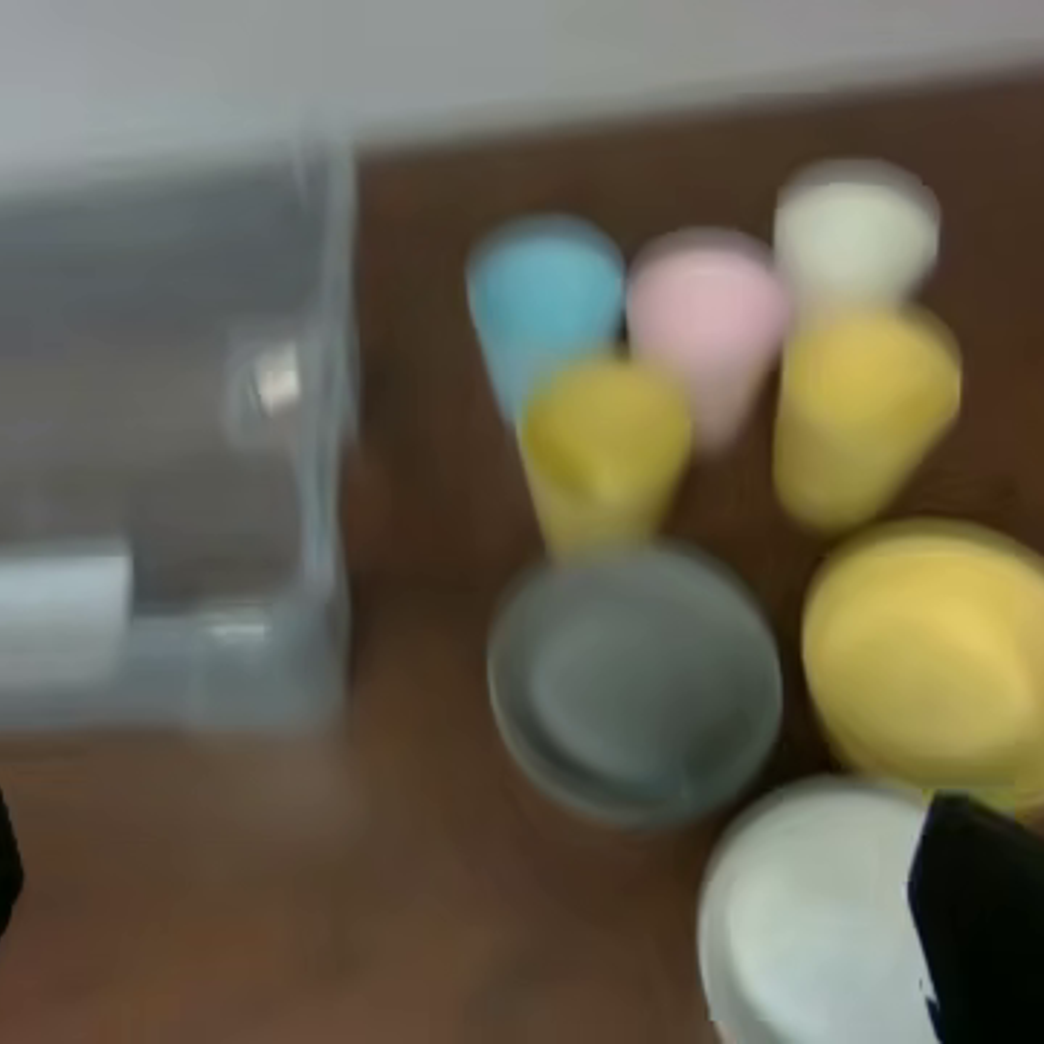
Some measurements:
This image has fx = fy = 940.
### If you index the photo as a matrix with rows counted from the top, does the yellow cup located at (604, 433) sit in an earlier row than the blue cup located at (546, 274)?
no

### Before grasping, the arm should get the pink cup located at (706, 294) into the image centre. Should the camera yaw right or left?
right

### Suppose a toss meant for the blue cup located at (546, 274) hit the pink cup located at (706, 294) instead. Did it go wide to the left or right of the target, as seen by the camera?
right

